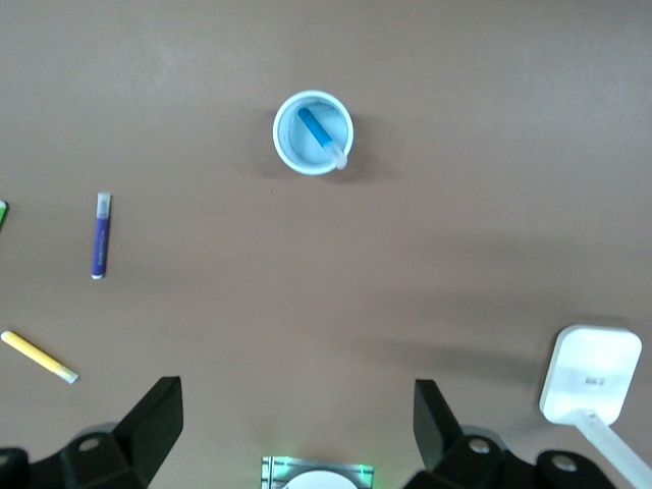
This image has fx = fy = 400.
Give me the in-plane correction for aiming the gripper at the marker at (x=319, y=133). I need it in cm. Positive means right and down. (0.3, -15.9)
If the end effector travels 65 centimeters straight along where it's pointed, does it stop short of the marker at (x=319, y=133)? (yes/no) no
